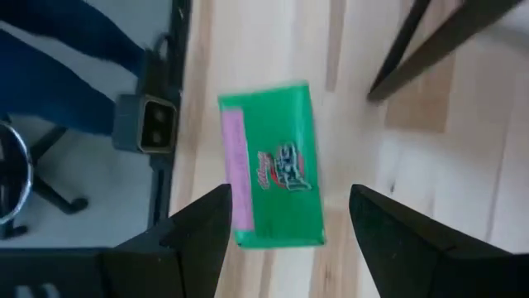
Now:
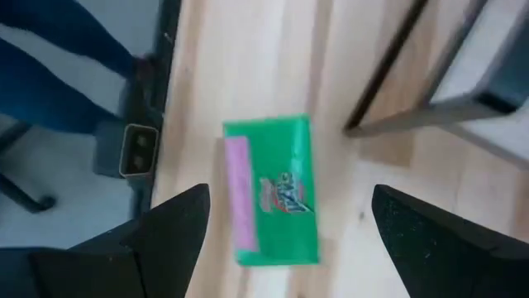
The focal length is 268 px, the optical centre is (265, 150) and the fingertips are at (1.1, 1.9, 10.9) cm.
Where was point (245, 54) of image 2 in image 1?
[260, 24]
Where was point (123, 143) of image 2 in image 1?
[140, 116]
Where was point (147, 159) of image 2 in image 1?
[166, 135]
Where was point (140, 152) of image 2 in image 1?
[159, 127]
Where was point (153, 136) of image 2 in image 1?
[170, 112]
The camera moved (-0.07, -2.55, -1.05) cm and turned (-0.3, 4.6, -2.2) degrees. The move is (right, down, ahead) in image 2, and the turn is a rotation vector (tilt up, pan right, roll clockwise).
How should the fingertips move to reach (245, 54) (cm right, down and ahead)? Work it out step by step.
In image 1: (260, 24)
Lens distortion: small
With the camera's turn undone = (260, 24) rotated by (0.3, -4.6, 2.2) degrees = (243, 21)
Disparity in y = 21 − 54 = -33 px
Pixels from centre = 21 − 150 = -129 px
Depth = (focal length × move down − pixels from centre × move ahead) ÷ disparity = (268 × (-2.55) − (-129) × (-1.05)) ÷ (-33) = (-683.4 − 135.45) ÷ (-33) = -818.85 ÷ (-33) = 24.8 cm
Right of the camera = (x − centre x) × depth ÷ focal length = (245 − 265) × 24.8 ÷ 268 = -1.9 cm
Down from the camera = (y − centre y) × depth ÷ focal length = (54 − 150) × 24.8 ÷ 268 = -8.9 cm
Offset = (right, down, depth) − fingertips = (-1.9, -8.9, 24.8) − (1.1, 1.9, 10.9) = (-3.0, -10.8, 13.9) cm
Is that point where the fingertips would close? no
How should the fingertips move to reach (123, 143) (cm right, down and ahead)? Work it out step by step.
In image 1: (140, 116)
Lens distortion: small
With the camera's turn undone = (140, 116) rotated by (0.3, -4.6, 2.2) degrees = (114, 108)
Disparity in y = 108 − 143 = -35 px
Pixels from centre = 108 − 150 = -42 px
Depth = (focal length × move down − pixels from centre × move ahead) ÷ disparity = (268 × (-2.55) − (-42) × (-1.05)) ÷ (-35) = (-683.4 − 44.1) ÷ (-35) = -727.5 ÷ (-35) = 20.8 cm
Right of the camera = (x − centre x) × depth ÷ focal length = (123 − 265) × 20.8 ÷ 268 = -11.0 cm
Down from the camera = (y − centre y) × depth ÷ focal length = (143 − 150) × 20.8 ÷ 268 = -0.5 cm
Offset = (right, down, depth) − fingertips = (-11.0, -0.5, 20.8) − (1.1, 1.9, 10.9) = (-12.1, -2.4, 9.9) cm
Is that point where the fingertips would close? no
